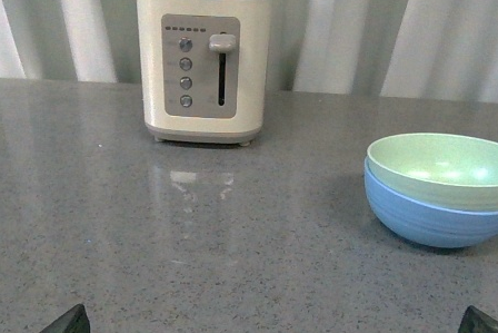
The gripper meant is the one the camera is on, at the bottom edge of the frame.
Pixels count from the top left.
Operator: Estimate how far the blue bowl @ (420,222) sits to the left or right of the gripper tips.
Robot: Right: 14.3 cm.
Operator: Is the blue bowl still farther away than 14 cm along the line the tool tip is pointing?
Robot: Yes.
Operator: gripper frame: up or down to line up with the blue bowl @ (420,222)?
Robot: Down.
